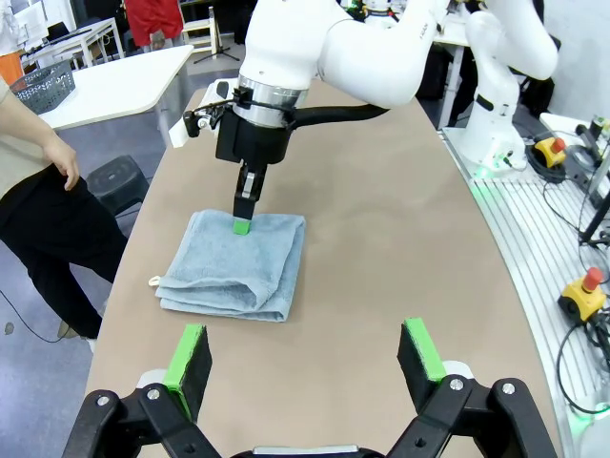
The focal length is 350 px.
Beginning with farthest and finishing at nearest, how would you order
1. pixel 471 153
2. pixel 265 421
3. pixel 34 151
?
pixel 471 153 > pixel 34 151 > pixel 265 421

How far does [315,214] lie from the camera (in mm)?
553

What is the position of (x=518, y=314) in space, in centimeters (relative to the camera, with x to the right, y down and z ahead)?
(30.3, 11.2, 41.3)

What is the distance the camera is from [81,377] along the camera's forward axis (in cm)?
120.0

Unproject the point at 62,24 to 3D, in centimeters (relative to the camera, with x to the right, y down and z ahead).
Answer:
(-280.8, -244.5, 278.5)

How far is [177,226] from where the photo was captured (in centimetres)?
54.5

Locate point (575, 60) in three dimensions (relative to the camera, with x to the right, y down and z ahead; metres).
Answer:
(2.467, -1.572, 2.139)

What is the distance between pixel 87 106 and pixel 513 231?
4.238ft

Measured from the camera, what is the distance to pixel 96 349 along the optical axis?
0.40 metres

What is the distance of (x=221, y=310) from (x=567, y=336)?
2.072 ft

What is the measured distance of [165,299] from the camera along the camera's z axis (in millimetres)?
452

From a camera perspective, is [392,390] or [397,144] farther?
[397,144]

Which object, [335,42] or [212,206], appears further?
[212,206]

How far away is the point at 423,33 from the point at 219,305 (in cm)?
42.5

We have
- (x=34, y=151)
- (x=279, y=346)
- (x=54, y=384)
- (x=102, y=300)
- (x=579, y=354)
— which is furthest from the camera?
(x=102, y=300)

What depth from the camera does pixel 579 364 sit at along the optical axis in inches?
18.68

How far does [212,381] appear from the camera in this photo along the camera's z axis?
37.6cm

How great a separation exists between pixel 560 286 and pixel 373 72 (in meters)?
0.61

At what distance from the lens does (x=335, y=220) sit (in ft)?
1.78

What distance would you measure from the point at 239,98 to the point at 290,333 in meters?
0.29

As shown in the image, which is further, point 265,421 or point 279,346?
point 279,346

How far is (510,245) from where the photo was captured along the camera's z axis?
67.8cm

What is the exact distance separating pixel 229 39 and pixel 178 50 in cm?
306.2
